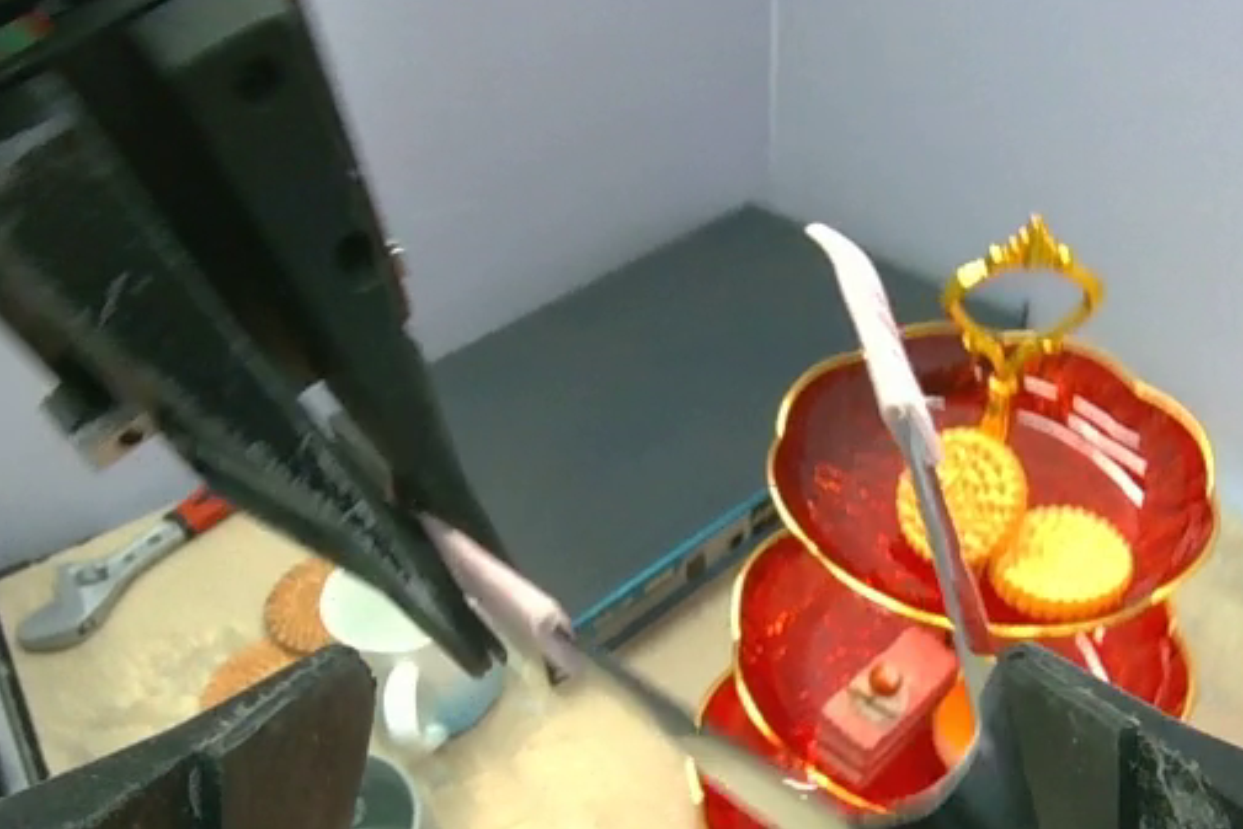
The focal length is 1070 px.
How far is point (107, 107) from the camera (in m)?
0.156
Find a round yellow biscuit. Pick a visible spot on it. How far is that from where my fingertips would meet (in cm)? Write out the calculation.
Where the fingertips would meet: at (677, 665), depth: about 15.0 cm
Round yellow biscuit: at (1064, 564), depth: about 36.3 cm
Ahead = object depth - fingertip depth = 36.3 - 15.0 = 21.3 cm
Right of the fingertips: about 12.9 cm
Down from the fingertips: about -1.2 cm
Total distance = sqrt(ahead^2 + right^2 + down^2) = sqrt(21.3^2 + 12.9^2 + (-1.2)^2) = 24.9 cm
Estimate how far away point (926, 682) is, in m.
0.442
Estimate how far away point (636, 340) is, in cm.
81.9
